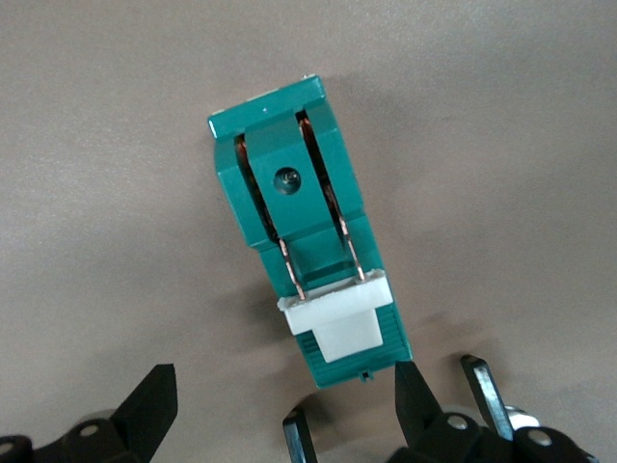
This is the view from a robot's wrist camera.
The surface at (222, 57) lies at roughly 147 mm from the camera.
The surface at (117, 258) lies at roughly 169 mm from the camera.
The surface at (301, 56) and the surface at (222, 57) are 31 mm apart.
The surface at (117, 258) and the surface at (171, 265) sit about 25 mm from each other.
Straight-line distance, the surface at (496, 204) to the surface at (396, 335): 74 mm.
The surface at (496, 204) sits 166 mm from the camera.
Seen from the camera, the surface at (162, 136) lies at a depth of 155 mm.
The surface at (396, 335) is at a depth of 150 mm.
